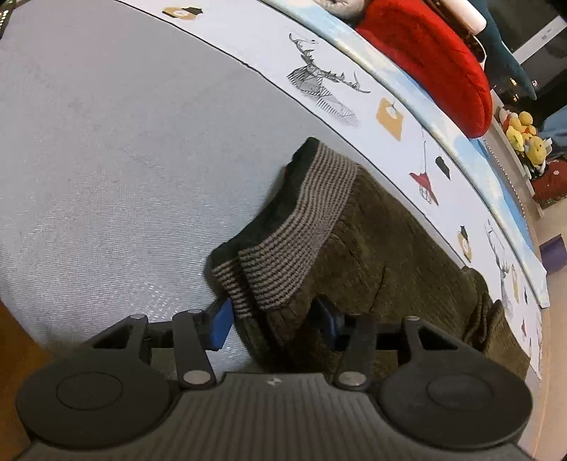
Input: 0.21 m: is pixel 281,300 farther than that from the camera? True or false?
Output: false
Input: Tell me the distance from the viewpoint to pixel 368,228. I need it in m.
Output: 0.197 m
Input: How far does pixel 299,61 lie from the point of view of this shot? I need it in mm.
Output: 357 mm
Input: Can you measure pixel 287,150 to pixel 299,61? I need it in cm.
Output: 22.5 cm
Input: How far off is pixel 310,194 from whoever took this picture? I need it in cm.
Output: 17.5 cm
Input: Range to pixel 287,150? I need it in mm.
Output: 254 mm
